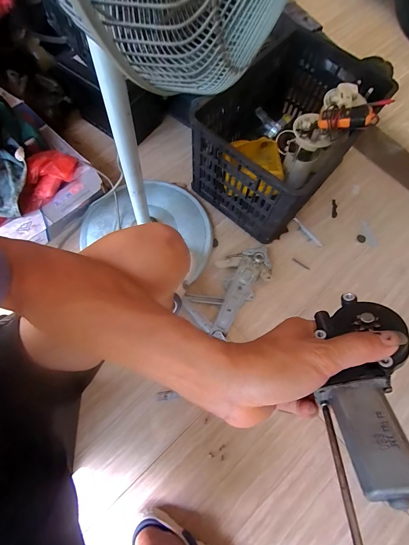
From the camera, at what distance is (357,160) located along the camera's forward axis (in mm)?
986

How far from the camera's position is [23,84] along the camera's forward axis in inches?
31.60

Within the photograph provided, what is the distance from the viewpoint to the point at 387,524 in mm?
614

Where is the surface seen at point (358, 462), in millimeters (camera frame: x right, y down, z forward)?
(97, 120, 170)

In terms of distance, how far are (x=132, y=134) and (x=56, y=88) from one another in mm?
645

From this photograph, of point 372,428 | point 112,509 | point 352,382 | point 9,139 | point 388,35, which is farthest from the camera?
point 388,35

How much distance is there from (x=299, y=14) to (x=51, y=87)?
945 mm

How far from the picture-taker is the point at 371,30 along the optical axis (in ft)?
3.86

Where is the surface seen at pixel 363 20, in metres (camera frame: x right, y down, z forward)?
(0.693, -1.099, 1.193)

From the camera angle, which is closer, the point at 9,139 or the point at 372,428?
the point at 372,428

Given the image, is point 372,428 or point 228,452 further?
point 228,452

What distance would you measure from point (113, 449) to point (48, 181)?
0.68 meters

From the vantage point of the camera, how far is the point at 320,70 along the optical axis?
0.84 m

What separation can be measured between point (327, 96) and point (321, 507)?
3.328ft

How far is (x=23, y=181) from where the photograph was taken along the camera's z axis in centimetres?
67.0

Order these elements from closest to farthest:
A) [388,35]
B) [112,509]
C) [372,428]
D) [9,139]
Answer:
1. [372,428]
2. [112,509]
3. [9,139]
4. [388,35]

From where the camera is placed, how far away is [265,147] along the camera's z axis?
2.960 ft

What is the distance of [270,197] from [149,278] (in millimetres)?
475

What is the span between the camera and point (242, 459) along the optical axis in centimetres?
65.3

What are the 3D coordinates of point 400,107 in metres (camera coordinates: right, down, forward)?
(0.730, -0.615, 1.019)

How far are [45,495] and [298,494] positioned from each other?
1.904 feet

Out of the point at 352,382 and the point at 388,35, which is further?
the point at 388,35

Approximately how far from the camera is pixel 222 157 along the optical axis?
678 millimetres
